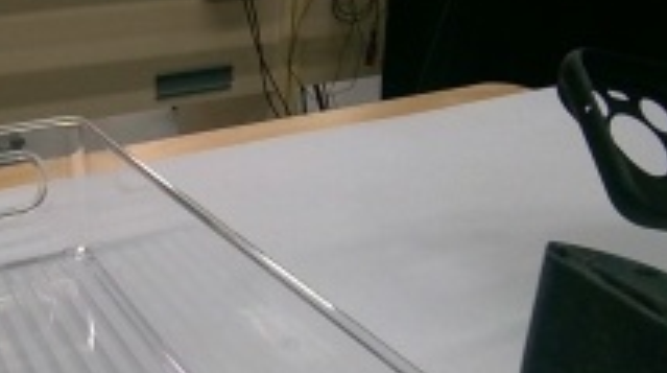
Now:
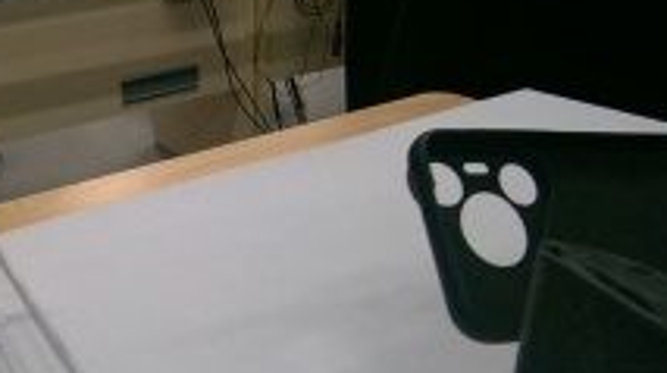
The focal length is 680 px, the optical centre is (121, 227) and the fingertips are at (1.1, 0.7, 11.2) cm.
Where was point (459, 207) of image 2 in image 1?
[607, 125]
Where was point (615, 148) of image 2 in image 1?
out of view
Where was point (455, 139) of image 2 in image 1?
[602, 63]
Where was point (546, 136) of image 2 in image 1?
out of view
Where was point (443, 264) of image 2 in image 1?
[604, 165]
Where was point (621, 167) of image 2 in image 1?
out of view
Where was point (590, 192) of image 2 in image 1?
out of view
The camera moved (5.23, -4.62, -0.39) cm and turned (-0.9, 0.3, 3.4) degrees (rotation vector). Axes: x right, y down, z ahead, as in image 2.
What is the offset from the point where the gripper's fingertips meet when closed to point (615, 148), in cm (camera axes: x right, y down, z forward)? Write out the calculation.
Match in image 1: out of view, so can't triangulate
Depth ≈ 27.3 cm
Right of the camera ≈ 20.1 cm
Down from the camera ≈ -3.2 cm
From the fingertips = (right, down, depth) − fingertips = (20.1, -3.2, 27.3) − (1.1, 0.7, 11.2) = (19.0, -3.9, 16.1) cm
Is that point where the fingertips would close? no
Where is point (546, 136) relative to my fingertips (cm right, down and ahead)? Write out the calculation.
Match in image 1: out of view, so can't triangulate
Depth ≈ 26.4 cm
Right of the camera ≈ 16.7 cm
Down from the camera ≈ -3.6 cm
From the fingertips = (right, down, depth) − fingertips = (16.7, -3.6, 26.4) − (1.1, 0.7, 11.2) = (15.6, -4.3, 15.2) cm
Is that point where the fingertips would close? no
